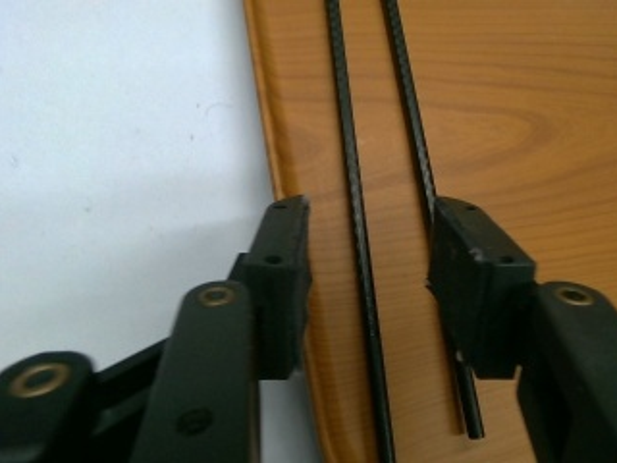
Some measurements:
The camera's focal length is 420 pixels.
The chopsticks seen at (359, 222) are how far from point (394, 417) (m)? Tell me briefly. I get 0.058m.
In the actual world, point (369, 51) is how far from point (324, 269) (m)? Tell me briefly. approx 0.090m
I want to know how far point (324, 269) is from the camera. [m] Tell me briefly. Estimated at 0.127m.
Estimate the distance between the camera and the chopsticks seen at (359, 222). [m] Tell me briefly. It's about 0.133m away.
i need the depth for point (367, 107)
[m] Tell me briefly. Its depth is about 0.151m.
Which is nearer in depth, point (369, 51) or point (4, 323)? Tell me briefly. Point (4, 323) is the nearer one.
